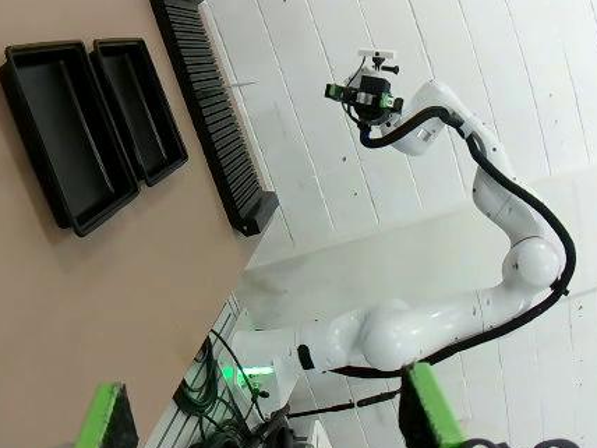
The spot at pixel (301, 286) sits 2.20 metres from the camera.
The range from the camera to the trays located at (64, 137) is 0.48 metres.
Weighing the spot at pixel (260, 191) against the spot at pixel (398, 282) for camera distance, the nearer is the spot at pixel (260, 191).
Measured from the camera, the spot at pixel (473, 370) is 2.36 metres away.
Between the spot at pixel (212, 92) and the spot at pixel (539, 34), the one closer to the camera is the spot at pixel (212, 92).
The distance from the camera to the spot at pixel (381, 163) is 2.04 metres.
